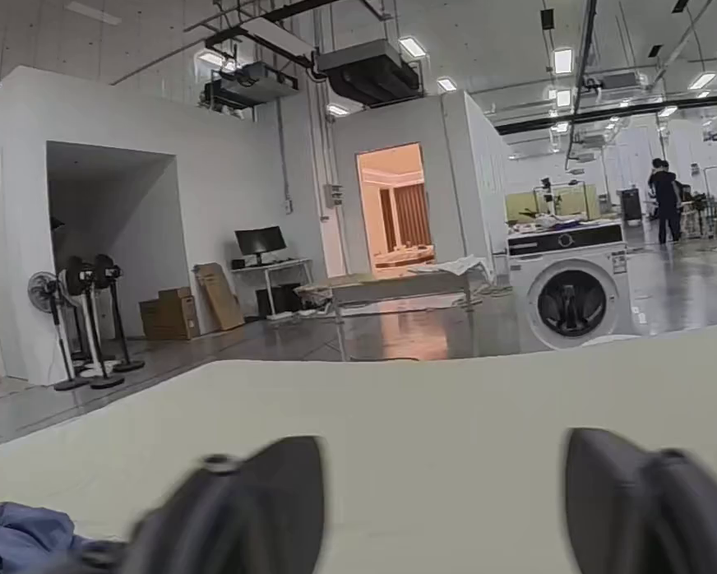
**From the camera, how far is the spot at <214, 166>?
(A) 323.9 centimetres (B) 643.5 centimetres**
B

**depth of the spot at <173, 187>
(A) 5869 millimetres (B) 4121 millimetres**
A

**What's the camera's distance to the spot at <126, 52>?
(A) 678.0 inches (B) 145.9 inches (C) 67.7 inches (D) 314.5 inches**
D

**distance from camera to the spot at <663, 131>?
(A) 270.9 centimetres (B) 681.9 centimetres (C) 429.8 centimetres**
B

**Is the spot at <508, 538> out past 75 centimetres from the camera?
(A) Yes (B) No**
B

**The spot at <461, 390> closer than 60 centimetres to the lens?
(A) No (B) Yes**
A

